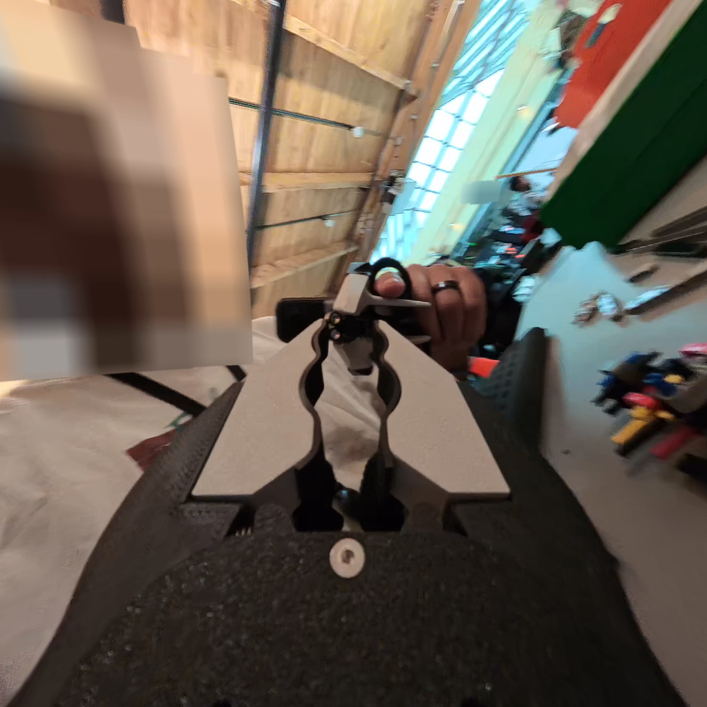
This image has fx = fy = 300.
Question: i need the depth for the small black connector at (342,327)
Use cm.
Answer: 15.0 centimeters

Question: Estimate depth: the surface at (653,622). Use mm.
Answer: 96 millimeters

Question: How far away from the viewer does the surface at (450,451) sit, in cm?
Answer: 7.2 centimeters

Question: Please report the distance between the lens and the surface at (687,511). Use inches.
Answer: 4.3 inches

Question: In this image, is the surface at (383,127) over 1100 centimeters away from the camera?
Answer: no

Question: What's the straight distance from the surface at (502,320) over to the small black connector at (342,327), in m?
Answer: 1.273 meters

